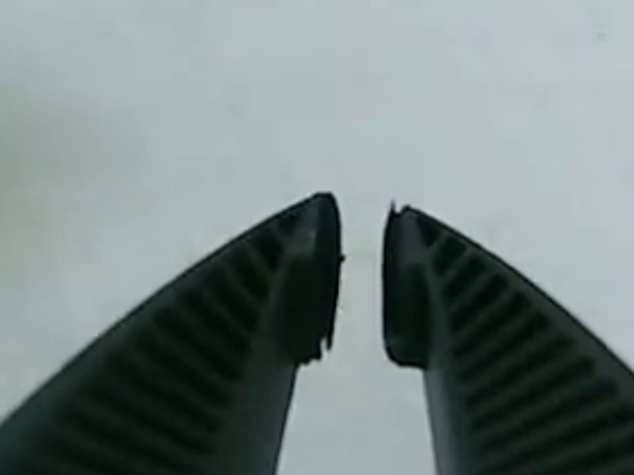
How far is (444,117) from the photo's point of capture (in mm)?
218

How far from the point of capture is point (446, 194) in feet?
0.73

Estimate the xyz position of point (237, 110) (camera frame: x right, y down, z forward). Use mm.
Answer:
(-16, -26, 210)

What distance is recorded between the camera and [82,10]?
202 mm

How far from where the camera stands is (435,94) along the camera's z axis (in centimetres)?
21.7

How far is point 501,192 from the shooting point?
224 mm

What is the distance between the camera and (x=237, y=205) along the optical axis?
0.702 ft

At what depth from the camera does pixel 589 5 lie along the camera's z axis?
0.22m

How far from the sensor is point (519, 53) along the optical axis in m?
0.22

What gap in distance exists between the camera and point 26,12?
20.0cm
